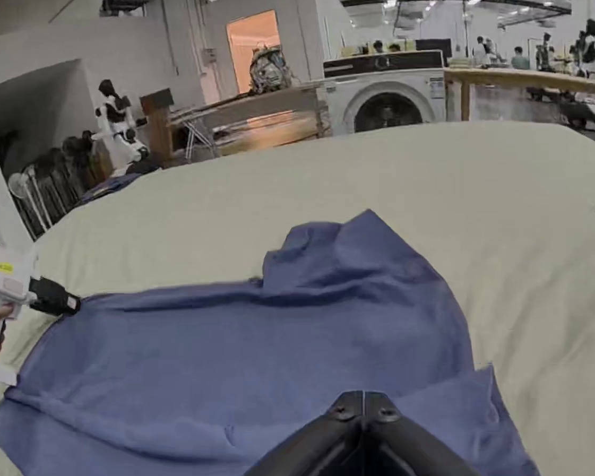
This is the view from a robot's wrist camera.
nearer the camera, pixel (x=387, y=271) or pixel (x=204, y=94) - pixel (x=387, y=271)
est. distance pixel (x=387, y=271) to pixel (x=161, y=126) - 543 centimeters
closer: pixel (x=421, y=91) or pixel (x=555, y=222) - pixel (x=555, y=222)
